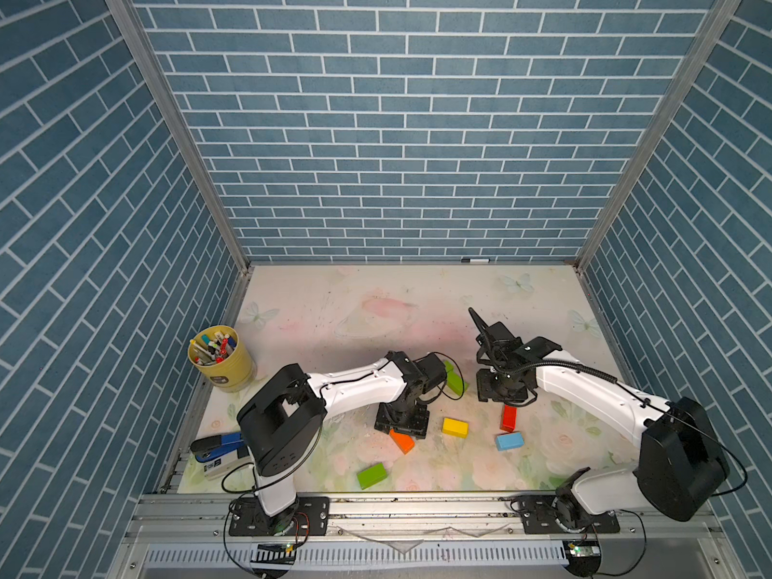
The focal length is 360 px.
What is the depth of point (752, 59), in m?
0.68
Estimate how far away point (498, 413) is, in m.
0.90
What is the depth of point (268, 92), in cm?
84.5
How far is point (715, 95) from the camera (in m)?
0.75
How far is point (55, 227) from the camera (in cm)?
57.9
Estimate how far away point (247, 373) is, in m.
0.92
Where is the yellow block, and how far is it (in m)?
(450, 426), 0.859 m
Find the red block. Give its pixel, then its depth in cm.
(508, 420), 87.7 cm
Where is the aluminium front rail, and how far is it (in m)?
(369, 537), 0.734 m
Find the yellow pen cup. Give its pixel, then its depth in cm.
(217, 352), 89.9 cm
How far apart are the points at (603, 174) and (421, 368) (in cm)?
79.0
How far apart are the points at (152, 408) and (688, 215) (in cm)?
130.7
